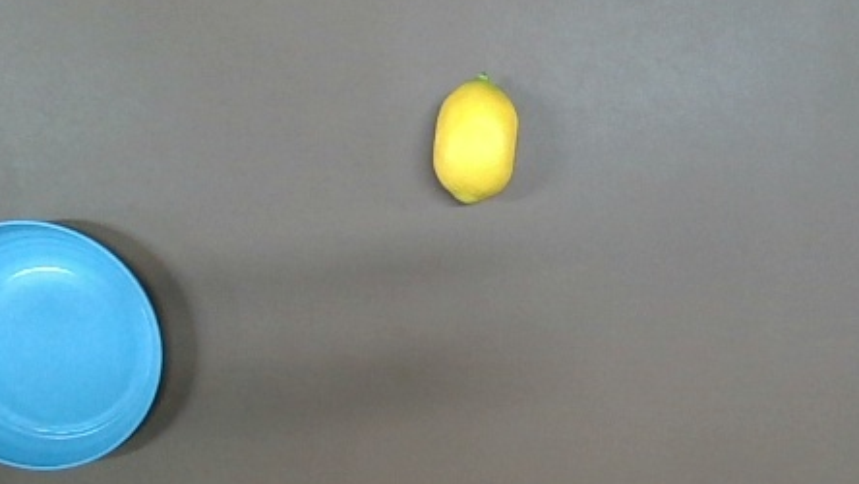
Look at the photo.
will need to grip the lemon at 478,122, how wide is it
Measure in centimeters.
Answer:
5.5 centimeters
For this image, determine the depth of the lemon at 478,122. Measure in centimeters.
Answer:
51.1 centimeters
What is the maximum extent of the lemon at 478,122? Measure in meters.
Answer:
0.091 meters
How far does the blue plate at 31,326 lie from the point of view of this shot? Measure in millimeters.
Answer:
584 millimeters
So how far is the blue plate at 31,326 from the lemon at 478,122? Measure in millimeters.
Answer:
391 millimeters
